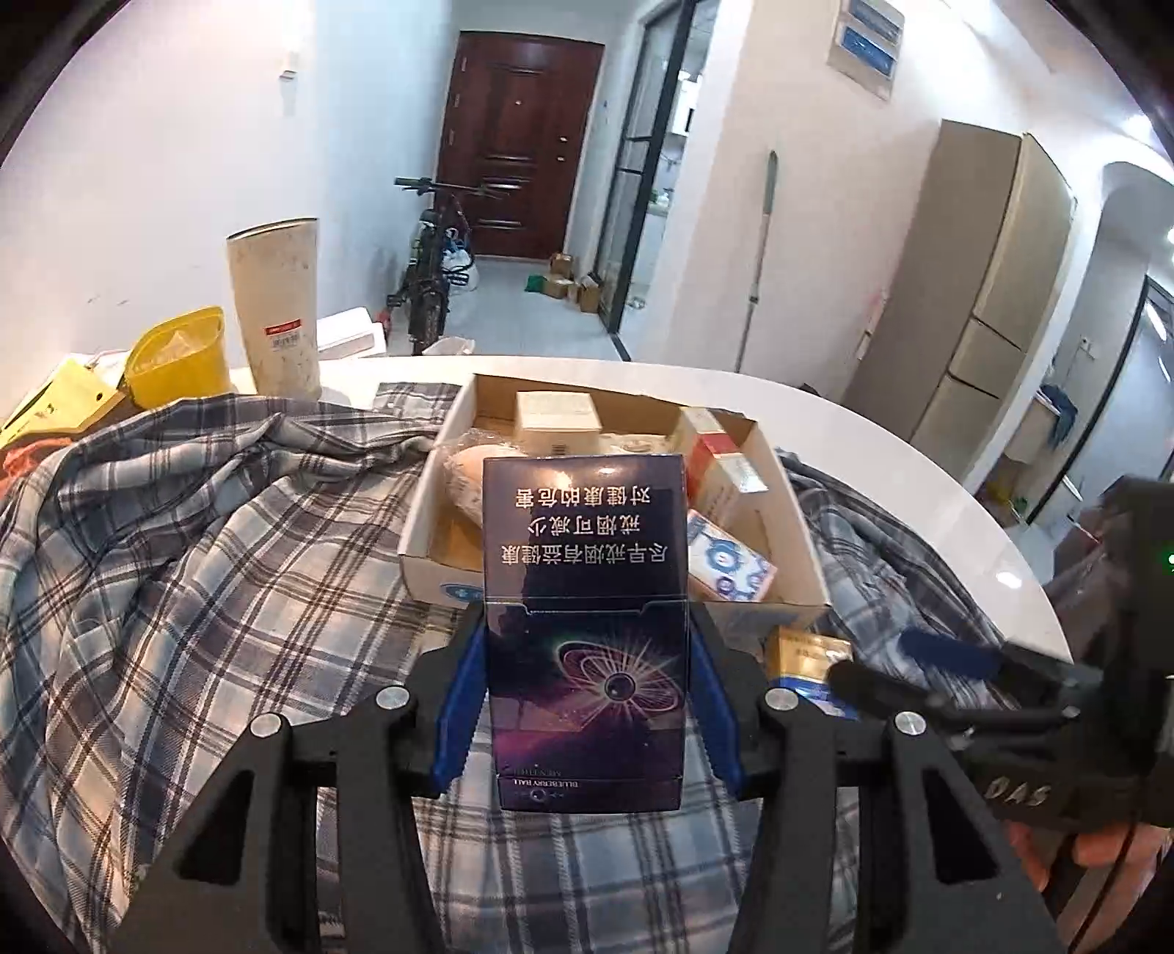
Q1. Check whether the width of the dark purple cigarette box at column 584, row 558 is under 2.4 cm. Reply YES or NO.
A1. NO.

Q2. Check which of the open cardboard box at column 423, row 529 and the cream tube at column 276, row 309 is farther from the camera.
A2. cream tube

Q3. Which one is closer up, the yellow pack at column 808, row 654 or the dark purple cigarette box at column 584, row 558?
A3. dark purple cigarette box

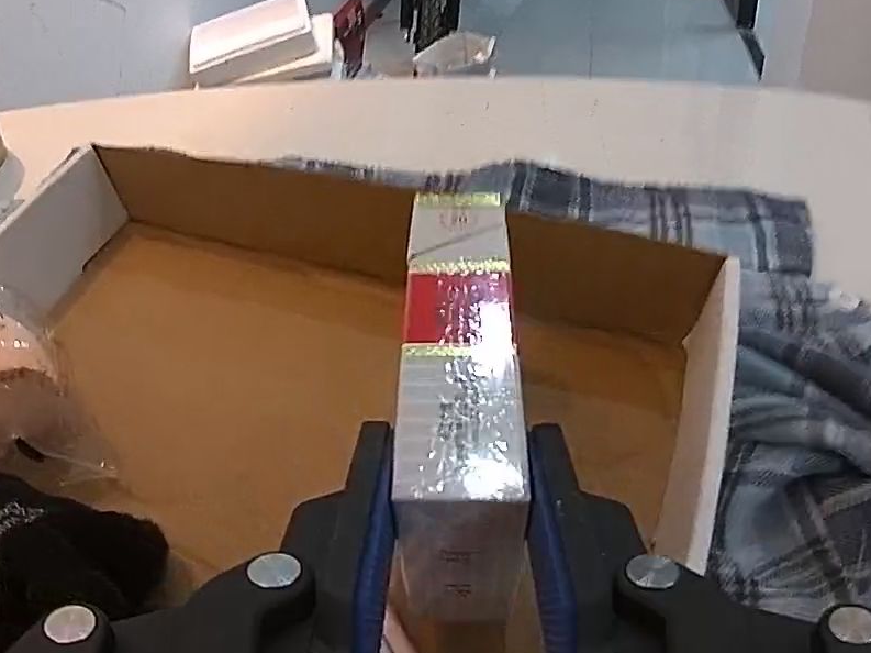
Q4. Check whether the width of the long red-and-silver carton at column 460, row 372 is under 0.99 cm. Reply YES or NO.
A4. NO.

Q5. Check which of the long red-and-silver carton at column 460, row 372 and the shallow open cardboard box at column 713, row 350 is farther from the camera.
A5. shallow open cardboard box

